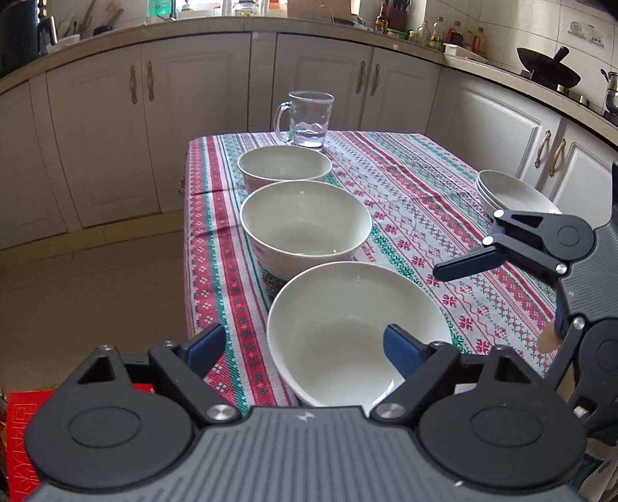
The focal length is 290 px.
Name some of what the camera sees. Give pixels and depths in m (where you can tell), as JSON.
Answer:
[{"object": "table", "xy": [406, 185], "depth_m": 0.422}, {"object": "glass mug", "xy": [307, 120]}]

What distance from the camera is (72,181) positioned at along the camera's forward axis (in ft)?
2.607

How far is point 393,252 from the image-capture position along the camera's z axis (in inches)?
11.75

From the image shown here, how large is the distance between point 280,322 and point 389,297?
80mm

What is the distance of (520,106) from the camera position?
0.694 m

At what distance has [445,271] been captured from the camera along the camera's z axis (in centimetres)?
19.3

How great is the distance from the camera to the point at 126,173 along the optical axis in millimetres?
886

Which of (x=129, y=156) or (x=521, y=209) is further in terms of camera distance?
(x=129, y=156)

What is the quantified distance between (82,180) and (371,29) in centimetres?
155.1

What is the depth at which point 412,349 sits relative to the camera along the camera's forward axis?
0.347ft

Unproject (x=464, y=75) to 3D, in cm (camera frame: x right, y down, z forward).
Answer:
(64.9, -77.3, 87.5)

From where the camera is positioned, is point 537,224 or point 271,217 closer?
point 537,224

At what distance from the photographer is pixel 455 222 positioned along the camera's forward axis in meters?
0.356

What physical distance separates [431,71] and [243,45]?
80.6cm

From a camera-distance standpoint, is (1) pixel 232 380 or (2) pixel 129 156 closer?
(1) pixel 232 380

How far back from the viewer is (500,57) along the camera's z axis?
1.013m

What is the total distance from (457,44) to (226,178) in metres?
1.543

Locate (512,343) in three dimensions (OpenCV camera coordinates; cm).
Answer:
(19.5, 7.7, 21.5)
